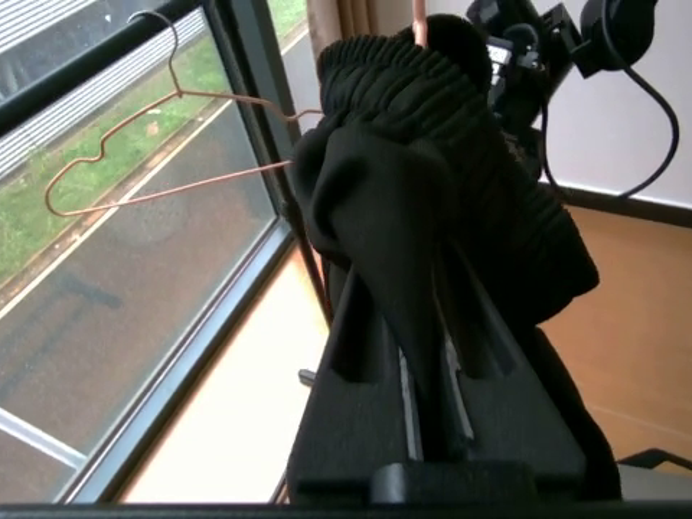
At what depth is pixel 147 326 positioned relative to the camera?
1.508 metres

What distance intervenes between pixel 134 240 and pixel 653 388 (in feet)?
5.089

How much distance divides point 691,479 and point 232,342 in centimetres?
132.9

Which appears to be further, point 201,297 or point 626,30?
point 201,297

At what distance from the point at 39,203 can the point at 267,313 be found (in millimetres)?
807

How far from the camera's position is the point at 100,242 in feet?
4.143

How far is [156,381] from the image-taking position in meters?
1.536

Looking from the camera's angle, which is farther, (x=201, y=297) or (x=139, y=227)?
(x=201, y=297)

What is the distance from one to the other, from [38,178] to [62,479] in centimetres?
87.0

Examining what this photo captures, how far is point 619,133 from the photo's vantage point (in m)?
1.484

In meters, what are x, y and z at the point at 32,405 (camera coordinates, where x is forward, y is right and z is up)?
(1.217, -0.785, -0.369)

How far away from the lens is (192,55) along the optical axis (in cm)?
130.6

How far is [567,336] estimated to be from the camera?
1457 millimetres

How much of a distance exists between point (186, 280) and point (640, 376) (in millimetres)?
1453

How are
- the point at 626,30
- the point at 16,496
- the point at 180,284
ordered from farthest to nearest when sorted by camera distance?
the point at 180,284, the point at 16,496, the point at 626,30

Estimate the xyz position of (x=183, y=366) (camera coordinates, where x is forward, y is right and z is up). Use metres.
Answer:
(1.551, -0.522, -0.349)

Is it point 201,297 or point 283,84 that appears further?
point 201,297

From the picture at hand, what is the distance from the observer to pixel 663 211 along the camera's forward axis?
1.613m

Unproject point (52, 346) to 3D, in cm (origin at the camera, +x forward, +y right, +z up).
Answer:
(122.0, -73.7, -22.1)

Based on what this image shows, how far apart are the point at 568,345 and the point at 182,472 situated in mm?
1221

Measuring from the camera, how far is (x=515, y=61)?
0.464m

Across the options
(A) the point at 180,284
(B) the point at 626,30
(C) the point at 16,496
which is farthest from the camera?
(A) the point at 180,284

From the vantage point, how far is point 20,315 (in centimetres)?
111.8
